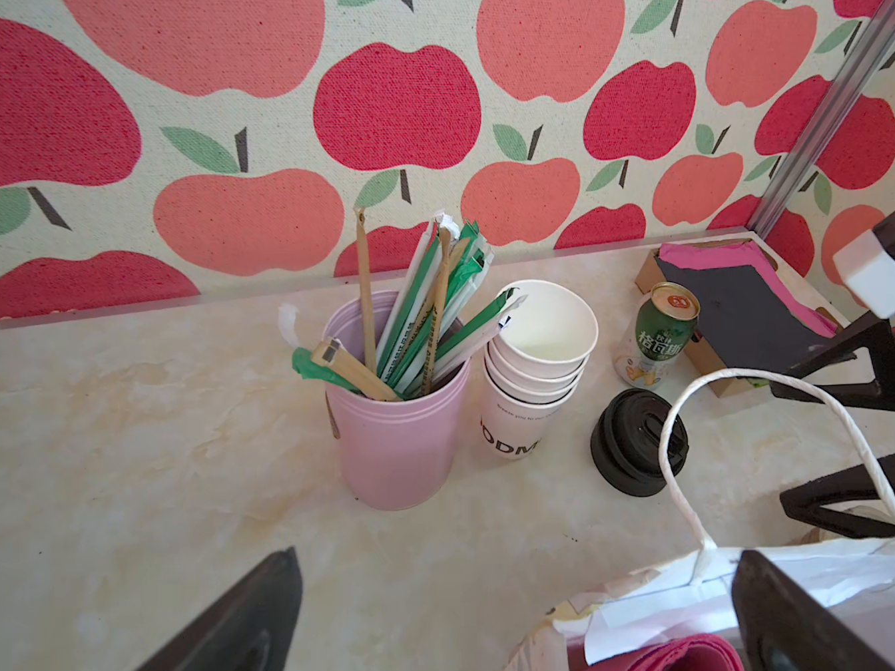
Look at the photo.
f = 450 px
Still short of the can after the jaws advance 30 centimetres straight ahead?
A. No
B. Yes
B.
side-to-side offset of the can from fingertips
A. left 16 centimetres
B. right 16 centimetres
B.
